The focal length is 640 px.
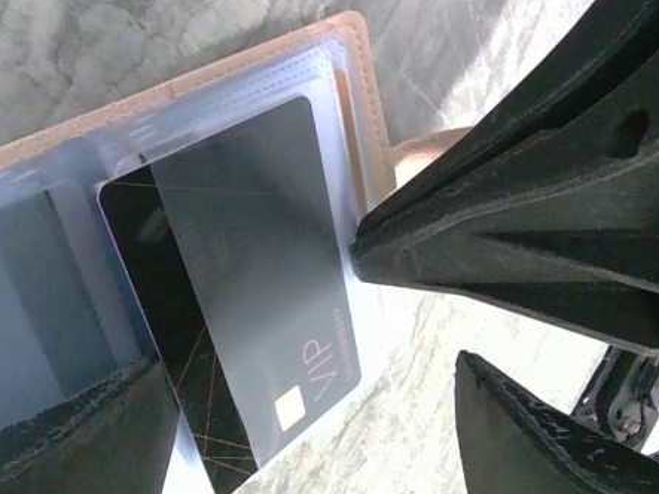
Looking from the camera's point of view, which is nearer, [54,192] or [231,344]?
[54,192]

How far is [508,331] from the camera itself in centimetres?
26.6

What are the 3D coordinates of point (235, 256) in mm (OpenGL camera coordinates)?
(-21, -2, -144)

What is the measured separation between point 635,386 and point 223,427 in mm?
297

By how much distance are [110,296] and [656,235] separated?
0.116 meters

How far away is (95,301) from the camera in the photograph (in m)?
0.133

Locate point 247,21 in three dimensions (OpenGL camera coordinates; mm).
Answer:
(-18, 51, -148)

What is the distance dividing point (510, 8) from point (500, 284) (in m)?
0.105

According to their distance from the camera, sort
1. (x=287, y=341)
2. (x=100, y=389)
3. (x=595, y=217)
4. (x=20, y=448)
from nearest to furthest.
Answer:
(x=20, y=448), (x=100, y=389), (x=595, y=217), (x=287, y=341)

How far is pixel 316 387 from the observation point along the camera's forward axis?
17.3cm

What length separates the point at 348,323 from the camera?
0.576 ft

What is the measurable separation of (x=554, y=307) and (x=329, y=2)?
0.093m

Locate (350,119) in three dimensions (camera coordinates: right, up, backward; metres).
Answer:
(0.006, 0.033, -0.170)

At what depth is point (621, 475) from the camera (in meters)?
0.075

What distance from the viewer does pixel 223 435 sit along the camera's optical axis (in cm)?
15.5

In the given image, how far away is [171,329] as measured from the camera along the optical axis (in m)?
0.139

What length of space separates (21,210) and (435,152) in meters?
0.122

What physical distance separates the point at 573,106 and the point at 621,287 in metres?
0.049

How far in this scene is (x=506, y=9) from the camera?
0.212 metres

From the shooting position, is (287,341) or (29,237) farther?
(287,341)

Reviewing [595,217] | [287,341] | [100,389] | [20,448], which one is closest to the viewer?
[20,448]

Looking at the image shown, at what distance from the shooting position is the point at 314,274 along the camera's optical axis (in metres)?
0.163
